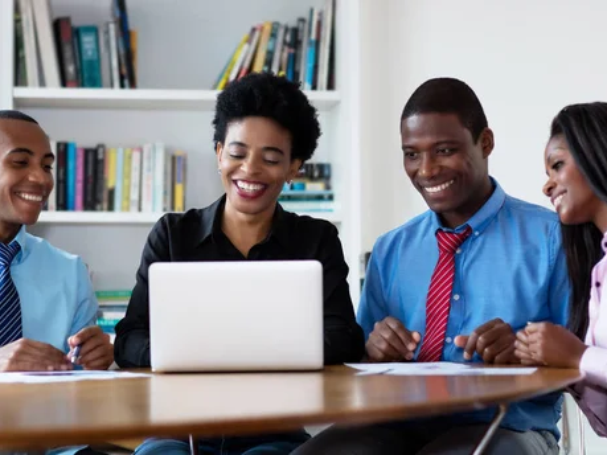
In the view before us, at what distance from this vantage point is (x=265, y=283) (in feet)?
5.31

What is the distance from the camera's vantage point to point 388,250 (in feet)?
7.13

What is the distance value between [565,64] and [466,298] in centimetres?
152

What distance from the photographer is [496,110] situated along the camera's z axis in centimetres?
345

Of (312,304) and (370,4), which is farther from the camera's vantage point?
(370,4)

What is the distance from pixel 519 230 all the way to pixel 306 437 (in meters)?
0.62

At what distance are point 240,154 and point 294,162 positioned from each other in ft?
0.52

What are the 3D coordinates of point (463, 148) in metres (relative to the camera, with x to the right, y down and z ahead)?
(0.34, -0.17, 2.08)

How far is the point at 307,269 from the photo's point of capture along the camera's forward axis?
5.32ft

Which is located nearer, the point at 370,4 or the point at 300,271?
the point at 300,271

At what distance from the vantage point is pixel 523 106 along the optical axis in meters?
3.38

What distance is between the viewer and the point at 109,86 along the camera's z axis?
3.64 metres

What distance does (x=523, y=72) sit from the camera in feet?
11.1

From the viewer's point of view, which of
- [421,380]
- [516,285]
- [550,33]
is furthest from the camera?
[550,33]

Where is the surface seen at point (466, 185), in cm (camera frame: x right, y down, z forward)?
(35, -9, 207)

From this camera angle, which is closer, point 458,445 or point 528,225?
point 458,445

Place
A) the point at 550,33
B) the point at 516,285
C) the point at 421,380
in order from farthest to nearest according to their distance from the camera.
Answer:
the point at 550,33
the point at 516,285
the point at 421,380

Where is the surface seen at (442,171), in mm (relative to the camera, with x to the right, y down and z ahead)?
(296, -120, 2065)

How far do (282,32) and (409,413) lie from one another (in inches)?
111

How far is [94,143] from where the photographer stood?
12.3 ft

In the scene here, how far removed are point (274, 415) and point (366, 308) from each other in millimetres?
1218

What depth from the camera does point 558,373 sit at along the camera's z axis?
1479 mm

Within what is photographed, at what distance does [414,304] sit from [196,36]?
2.07 m
